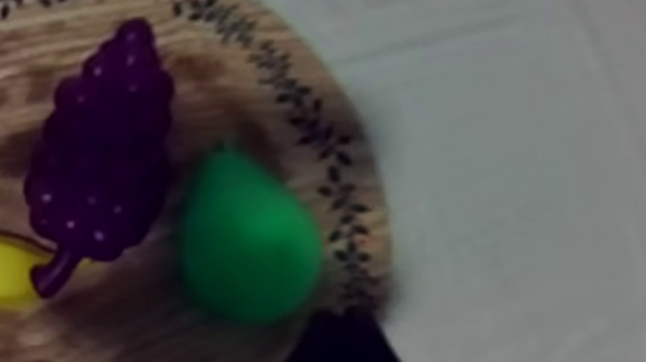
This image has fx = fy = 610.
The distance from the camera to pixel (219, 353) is 278 mm.
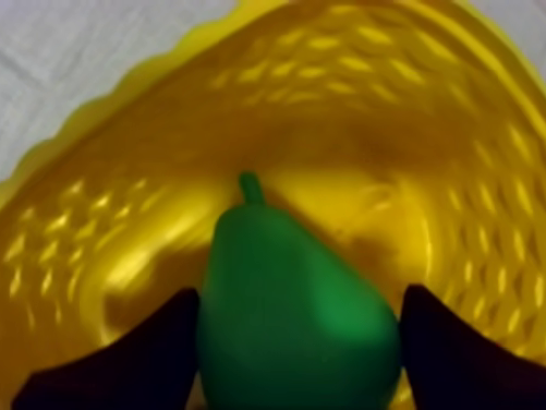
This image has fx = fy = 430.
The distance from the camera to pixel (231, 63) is 124 mm.
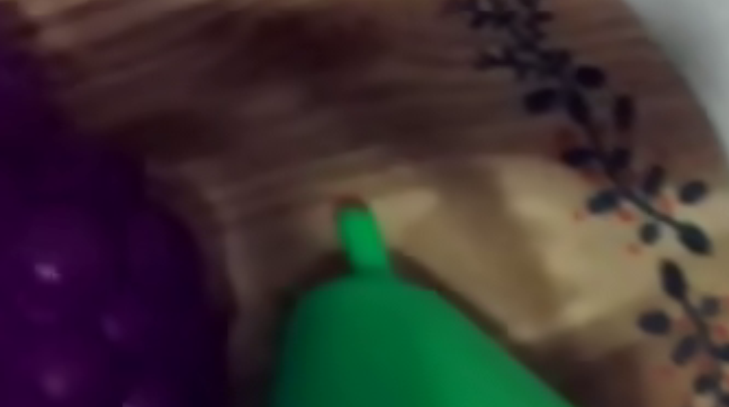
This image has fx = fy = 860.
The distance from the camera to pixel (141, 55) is 161 mm.
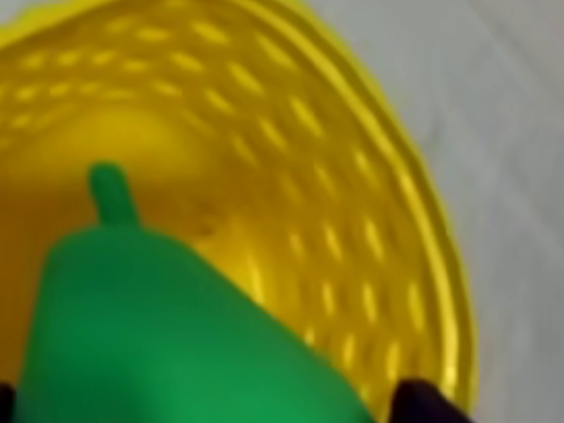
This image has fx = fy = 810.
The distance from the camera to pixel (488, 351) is 367 mm.
